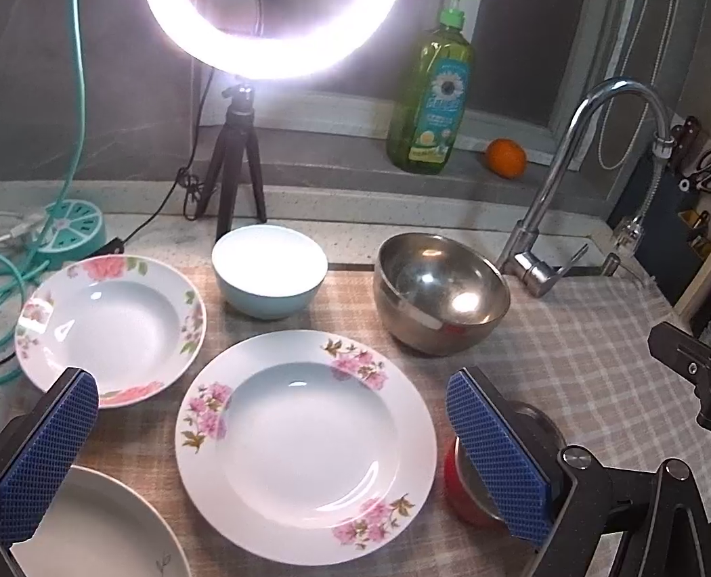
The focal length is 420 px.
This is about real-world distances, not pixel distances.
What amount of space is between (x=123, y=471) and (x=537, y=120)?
35.66 inches

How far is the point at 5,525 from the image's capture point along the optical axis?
48mm

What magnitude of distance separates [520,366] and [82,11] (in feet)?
2.08

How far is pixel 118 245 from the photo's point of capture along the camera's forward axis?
435 mm

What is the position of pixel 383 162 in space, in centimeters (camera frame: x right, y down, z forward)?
(4.5, -18.4, 59.4)

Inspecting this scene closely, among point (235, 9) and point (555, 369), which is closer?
point (235, 9)

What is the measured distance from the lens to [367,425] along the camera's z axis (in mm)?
330

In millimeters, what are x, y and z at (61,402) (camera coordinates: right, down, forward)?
(-69, 30, 79)

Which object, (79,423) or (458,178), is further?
(458,178)

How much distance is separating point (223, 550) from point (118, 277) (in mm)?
271

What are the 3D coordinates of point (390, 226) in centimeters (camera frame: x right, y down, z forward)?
(5.4, -9.3, 62.3)

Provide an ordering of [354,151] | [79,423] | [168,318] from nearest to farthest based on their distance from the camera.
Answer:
1. [79,423]
2. [168,318]
3. [354,151]

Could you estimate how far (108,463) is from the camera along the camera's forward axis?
0.830 feet

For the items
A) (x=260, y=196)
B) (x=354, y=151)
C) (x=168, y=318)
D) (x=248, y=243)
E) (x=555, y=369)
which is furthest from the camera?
(x=354, y=151)

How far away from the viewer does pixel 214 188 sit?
51.7 centimetres

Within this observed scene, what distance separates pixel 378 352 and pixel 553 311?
0.890 feet

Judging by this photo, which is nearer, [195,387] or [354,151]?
[195,387]

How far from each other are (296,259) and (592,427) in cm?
37.3

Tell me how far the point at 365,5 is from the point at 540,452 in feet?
1.35

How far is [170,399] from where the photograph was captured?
307 millimetres

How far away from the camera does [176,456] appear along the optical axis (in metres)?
0.28

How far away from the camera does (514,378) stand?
16.34 inches

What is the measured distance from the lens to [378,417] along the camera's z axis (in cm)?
33.2
